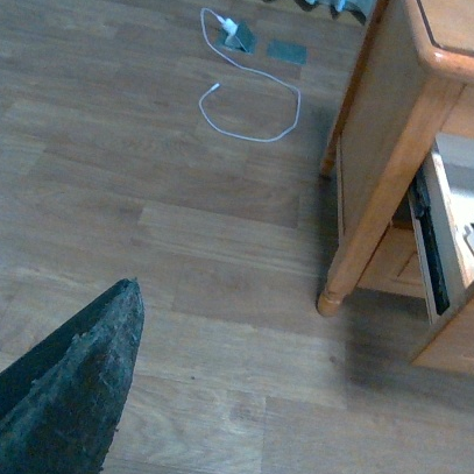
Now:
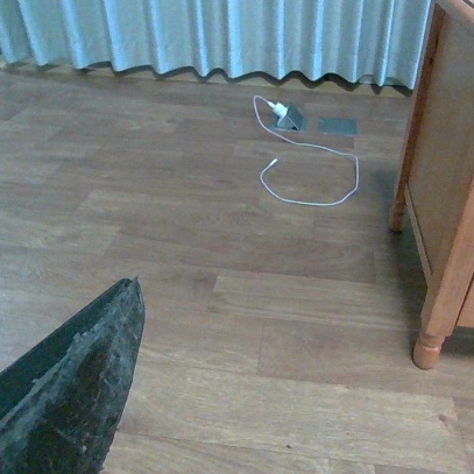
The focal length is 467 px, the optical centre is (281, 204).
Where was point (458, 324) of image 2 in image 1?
[358, 285]
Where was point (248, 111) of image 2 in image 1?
[196, 22]
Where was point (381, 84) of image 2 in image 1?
[340, 9]
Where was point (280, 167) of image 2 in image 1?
[221, 93]
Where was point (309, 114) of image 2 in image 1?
[259, 34]
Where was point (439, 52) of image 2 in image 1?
[385, 16]
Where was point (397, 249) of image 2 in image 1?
[323, 195]
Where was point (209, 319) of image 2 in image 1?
[131, 252]
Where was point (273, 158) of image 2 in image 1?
[215, 82]
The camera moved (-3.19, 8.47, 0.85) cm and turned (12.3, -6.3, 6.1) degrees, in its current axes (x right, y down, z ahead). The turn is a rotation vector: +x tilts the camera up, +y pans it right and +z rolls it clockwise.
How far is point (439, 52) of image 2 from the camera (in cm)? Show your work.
Same point in image 1: (385, 16)
Lens distortion: small
Corrected for the turn = (385, 16) rotated by (-12.3, 6.3, -6.1) degrees = (417, 109)
Disparity in y = 109 - 52 = 57 px
Pixels from centre = 109 - 204 = -95 px
Depth = (focal length * move down - pixels from centre * move ahead) / disparity = (467 * 8.47 - (-95) * 0.85) / 57 = (3955.49 - (-80.75)) / 57 = 4036.24 / 57 = 70.8 cm
